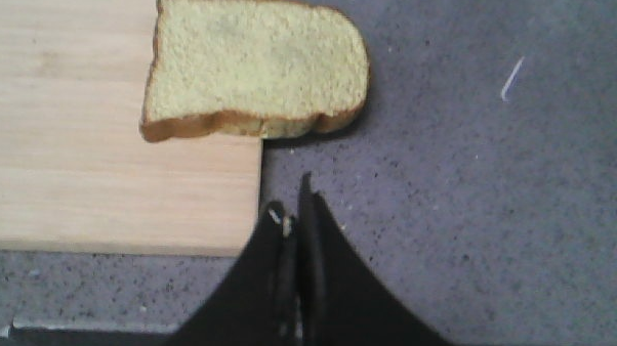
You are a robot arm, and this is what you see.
### Along the approach axis only, how far from the fingertips to the plain bread slice? Write numbers in words.
twenty-one centimetres

### Looking at this frame, should the TCP go left to align with the plain bread slice? Write 1 for yes and 0 for no.
1

